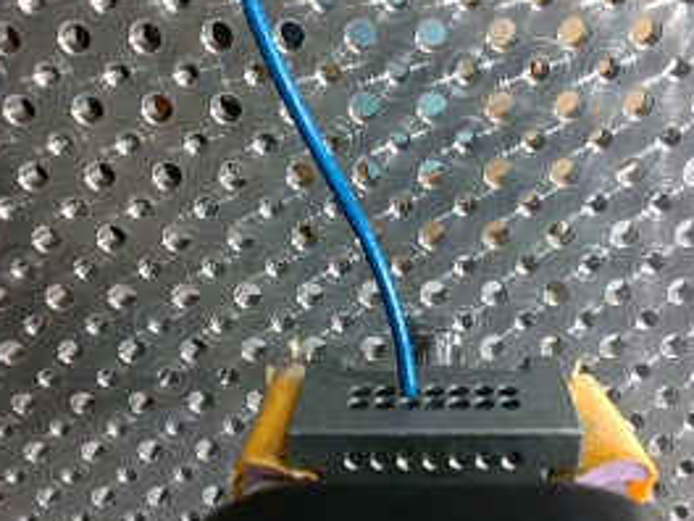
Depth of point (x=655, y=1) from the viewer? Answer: Maybe 216 mm.
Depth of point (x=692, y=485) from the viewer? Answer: Maybe 275 mm.
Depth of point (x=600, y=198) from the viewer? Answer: Maybe 240 mm.
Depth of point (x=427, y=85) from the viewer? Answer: Maybe 230 mm.
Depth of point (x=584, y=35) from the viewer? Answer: Maybe 221 mm.
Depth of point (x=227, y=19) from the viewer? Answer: Maybe 228 mm.
